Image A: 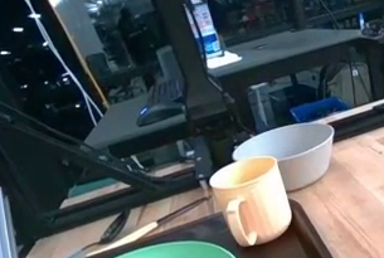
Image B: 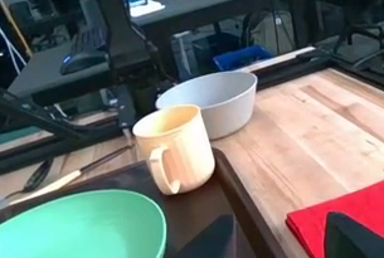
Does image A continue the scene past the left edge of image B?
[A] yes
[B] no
A

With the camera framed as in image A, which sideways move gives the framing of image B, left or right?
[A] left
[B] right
B

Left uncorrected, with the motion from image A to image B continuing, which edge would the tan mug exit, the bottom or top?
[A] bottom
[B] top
B

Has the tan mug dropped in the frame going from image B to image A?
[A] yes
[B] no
A

